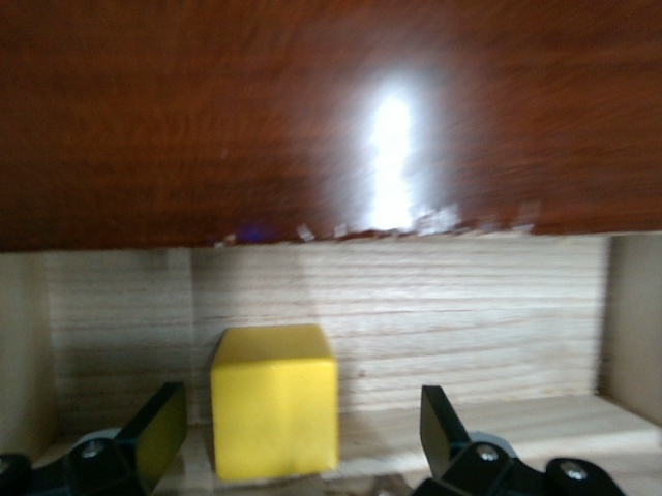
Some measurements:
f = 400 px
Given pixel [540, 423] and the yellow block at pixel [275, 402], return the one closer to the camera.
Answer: The yellow block at pixel [275, 402].
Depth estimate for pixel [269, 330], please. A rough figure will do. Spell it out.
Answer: One hundred ninety-one millimetres.
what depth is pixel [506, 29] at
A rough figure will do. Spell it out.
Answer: One hundred thirteen millimetres.
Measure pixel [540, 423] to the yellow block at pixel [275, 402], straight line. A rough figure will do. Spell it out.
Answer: One hundred forty-one millimetres.
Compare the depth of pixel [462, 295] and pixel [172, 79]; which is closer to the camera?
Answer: Pixel [172, 79].
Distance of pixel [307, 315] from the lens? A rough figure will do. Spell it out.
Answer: Two hundred one millimetres.
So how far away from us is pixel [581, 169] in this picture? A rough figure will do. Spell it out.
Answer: One hundred twenty millimetres.
